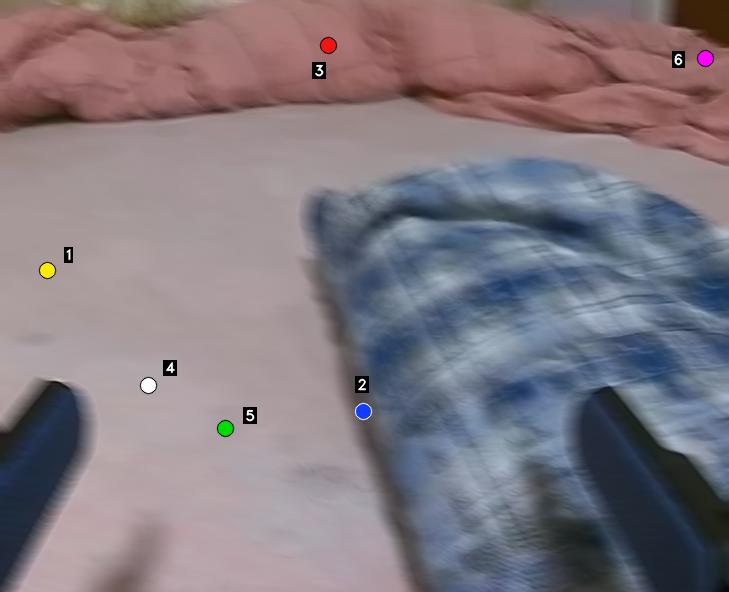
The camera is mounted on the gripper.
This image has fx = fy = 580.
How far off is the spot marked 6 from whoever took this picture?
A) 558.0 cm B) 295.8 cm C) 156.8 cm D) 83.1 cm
D)
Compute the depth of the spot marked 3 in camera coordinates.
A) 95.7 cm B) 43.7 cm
A)
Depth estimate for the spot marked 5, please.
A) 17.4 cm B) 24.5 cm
B)
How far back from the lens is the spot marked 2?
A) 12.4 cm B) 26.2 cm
B)
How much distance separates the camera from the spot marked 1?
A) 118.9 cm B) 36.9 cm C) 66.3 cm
B)
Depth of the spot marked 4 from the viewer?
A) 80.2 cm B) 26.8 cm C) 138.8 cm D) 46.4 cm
B)
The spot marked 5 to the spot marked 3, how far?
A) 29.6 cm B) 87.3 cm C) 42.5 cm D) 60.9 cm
B)
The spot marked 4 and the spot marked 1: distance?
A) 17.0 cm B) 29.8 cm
A)
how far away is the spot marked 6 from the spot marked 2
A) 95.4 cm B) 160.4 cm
A)
